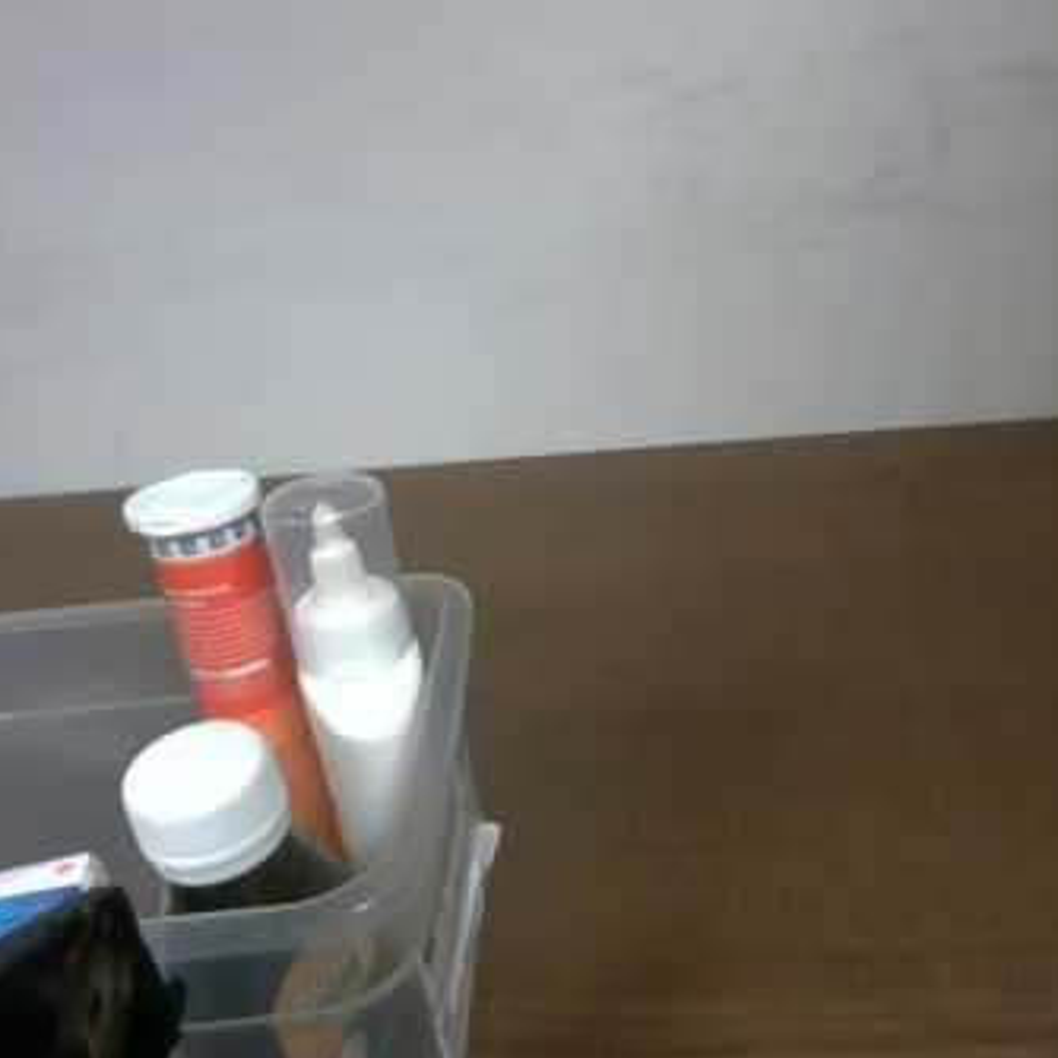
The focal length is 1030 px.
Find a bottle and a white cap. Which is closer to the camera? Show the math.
Bottle: pixel (353, 635), depth ≈ 25.6 cm
White cap: pixel (207, 790), depth ≈ 21.3 cm
Depths: 21.3 < 25.6
Closer: white cap
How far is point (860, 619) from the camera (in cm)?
43.9
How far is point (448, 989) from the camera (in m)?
0.266
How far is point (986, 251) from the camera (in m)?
0.565
